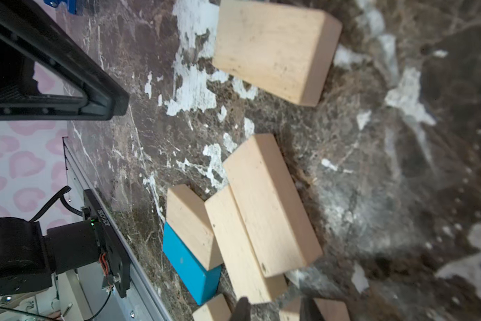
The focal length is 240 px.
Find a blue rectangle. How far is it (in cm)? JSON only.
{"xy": [201, 281], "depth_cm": 16.2}
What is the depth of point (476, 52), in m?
0.065
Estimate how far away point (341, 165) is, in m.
0.097
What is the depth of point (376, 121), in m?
0.086
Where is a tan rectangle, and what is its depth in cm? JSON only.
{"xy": [276, 41], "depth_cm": 9.3}
